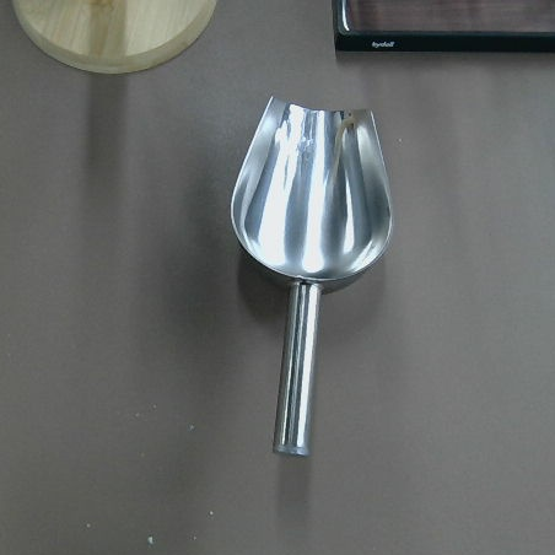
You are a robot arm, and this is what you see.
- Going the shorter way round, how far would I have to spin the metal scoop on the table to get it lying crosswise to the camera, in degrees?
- 89°
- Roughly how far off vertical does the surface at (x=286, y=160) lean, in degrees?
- 71°
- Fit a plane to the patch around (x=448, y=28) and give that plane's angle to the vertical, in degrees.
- 87°
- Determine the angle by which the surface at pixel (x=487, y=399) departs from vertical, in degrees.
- 90°
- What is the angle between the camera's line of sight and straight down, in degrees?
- 17°
